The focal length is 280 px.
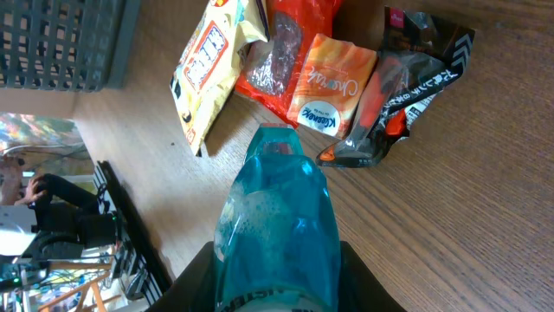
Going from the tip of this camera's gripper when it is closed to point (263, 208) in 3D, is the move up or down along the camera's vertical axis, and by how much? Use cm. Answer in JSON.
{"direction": "up", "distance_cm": 1.9}

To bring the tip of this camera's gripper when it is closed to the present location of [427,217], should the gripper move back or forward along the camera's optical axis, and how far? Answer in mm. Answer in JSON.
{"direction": "forward", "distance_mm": 118}

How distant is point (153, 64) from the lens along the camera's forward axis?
0.517m

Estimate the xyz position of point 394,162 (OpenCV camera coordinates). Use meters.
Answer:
(0.098, 0.006, 0.229)

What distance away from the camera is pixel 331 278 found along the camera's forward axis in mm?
74

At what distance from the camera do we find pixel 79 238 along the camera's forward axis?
1.601 feet

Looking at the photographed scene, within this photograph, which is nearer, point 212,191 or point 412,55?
point 412,55

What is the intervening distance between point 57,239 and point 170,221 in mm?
184

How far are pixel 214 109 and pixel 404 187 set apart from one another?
0.227 meters

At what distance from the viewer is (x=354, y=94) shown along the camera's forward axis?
0.227 metres

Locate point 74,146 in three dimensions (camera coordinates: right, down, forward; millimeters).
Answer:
(-1779, -73, 2470)

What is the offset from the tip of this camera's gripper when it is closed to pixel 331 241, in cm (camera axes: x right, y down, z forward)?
(1.6, -1.0, -1.4)

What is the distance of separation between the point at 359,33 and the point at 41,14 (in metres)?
0.516

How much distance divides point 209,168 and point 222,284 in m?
0.335

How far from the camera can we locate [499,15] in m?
0.185

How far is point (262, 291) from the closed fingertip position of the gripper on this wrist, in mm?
28

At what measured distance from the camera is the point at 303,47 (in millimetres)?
249

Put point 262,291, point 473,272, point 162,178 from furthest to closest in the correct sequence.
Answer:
1. point 162,178
2. point 473,272
3. point 262,291

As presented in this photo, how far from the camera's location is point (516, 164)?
0.584 feet

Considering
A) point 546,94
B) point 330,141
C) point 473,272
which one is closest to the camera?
point 546,94

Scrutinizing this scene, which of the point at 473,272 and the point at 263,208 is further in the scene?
the point at 473,272

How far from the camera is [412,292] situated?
21.8 centimetres

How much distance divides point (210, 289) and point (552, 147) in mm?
210

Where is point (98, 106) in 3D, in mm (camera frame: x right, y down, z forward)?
(-460, -128, 728)

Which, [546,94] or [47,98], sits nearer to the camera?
[546,94]

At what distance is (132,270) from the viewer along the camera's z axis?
50.7 centimetres

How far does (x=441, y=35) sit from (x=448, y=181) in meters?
0.101
